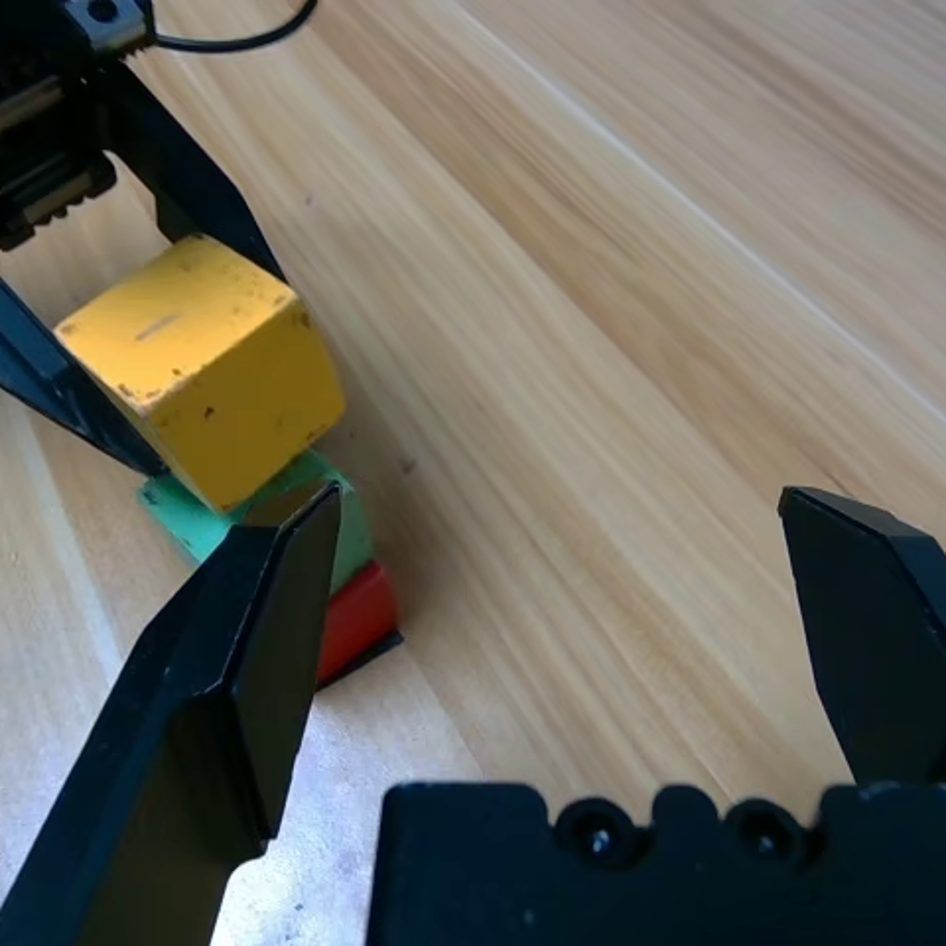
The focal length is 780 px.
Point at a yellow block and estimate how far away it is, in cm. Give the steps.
Location: (205, 349)
Opposite edges: (139, 272), (296, 455)
Size in pixels = sqrt((296 - 139)^2 + (455 - 272)^2) = 241 px
Physical size ≈ 5.6 cm
Distance from the camera = focal length * physical size / size in pixels = 780 * 5.6 / 241 = 18.1 cm
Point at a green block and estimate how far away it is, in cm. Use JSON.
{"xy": [188, 521], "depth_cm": 19.7}
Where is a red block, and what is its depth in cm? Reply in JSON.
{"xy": [363, 609], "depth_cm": 23.7}
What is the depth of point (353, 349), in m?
0.328
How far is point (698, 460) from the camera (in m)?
0.292
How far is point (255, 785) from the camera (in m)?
0.087
